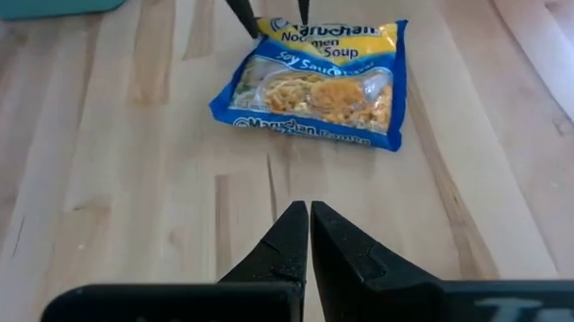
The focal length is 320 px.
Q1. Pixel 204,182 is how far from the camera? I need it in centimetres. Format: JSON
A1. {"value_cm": 25.4}

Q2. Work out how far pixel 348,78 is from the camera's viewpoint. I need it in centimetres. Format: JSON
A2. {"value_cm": 24.4}

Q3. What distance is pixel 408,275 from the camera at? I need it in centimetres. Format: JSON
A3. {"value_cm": 6.1}

